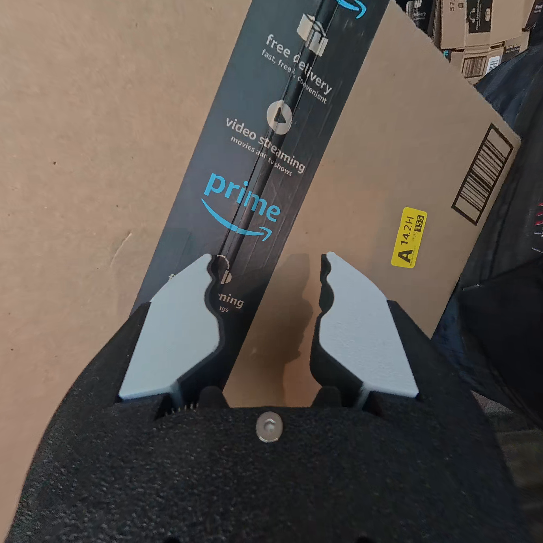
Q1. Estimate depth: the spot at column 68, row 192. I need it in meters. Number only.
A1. 0.127

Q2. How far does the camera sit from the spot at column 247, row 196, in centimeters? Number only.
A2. 14.7

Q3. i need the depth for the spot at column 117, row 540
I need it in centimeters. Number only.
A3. 3.6

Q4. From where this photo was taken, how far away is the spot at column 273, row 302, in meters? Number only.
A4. 0.164

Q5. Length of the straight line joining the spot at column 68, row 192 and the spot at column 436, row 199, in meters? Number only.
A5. 0.257

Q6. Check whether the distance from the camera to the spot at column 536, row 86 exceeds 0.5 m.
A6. no

